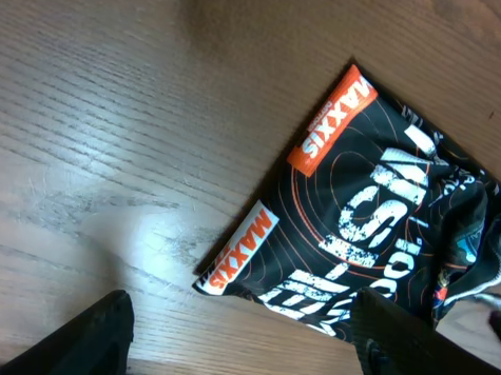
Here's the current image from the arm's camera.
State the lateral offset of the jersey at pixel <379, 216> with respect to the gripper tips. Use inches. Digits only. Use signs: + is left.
-3.6
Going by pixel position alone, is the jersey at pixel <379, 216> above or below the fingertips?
above
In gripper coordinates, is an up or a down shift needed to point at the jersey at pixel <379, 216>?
down
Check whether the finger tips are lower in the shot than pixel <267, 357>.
no
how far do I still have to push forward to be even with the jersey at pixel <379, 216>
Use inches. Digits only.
4.9
